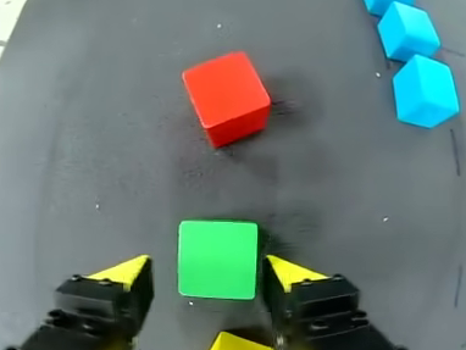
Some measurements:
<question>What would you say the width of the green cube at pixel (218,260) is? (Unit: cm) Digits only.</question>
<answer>3.0</answer>
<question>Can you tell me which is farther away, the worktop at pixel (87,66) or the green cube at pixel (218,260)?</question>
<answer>worktop</answer>
